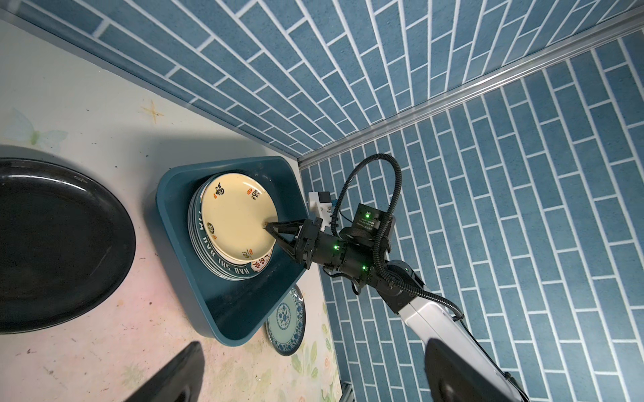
To turn away from the black plate @ (68, 243), should the wrist camera pan right or left?

right

If this photo were printed and then turned round through a full circle, which side would the black plate @ (68, 243) be on, right or left?

left

